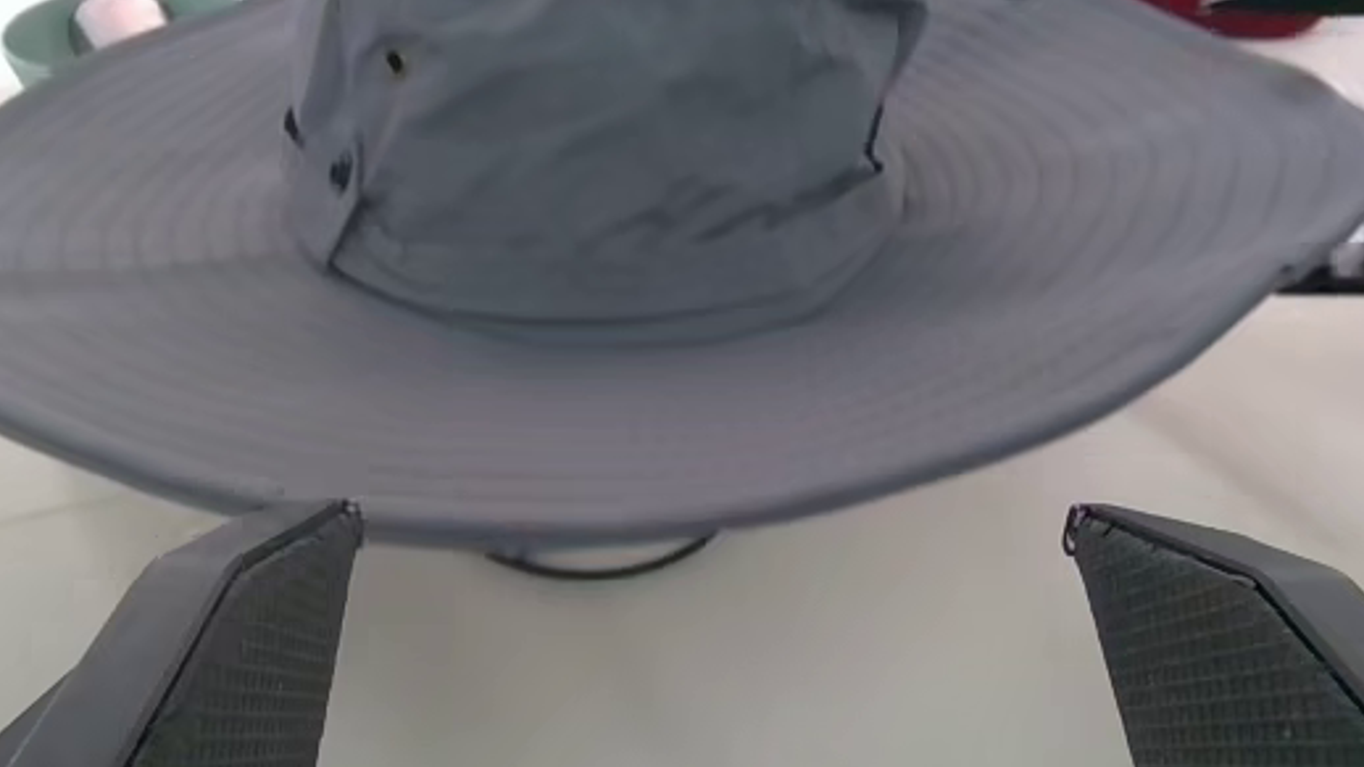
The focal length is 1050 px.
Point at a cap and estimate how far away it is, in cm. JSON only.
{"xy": [593, 59], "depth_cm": 21.4}
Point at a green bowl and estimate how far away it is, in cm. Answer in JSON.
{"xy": [46, 38], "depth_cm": 53.6}
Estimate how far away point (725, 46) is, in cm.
21.8
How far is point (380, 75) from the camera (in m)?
0.227
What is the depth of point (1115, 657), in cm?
9.4
